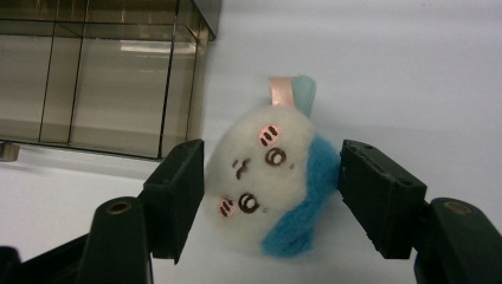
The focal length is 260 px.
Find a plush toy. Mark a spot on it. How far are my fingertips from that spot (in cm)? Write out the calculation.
Where the fingertips would meet: at (270, 156), depth: about 11.2 cm
Plush toy: at (274, 162), depth: about 9.7 cm
Ahead = object depth - fingertip depth = 9.7 - 11.2 = -1.5 cm
Right of the fingertips: about 0.0 cm
Down from the fingertips: about 0.1 cm
Total distance = sqrt(ahead^2 + right^2 + down^2) = sqrt((-1.5)^2 + 0.0^2 + 0.1^2) = 1.5 cm
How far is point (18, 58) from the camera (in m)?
0.158
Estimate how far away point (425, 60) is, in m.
0.124
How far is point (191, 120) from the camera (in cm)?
13.8
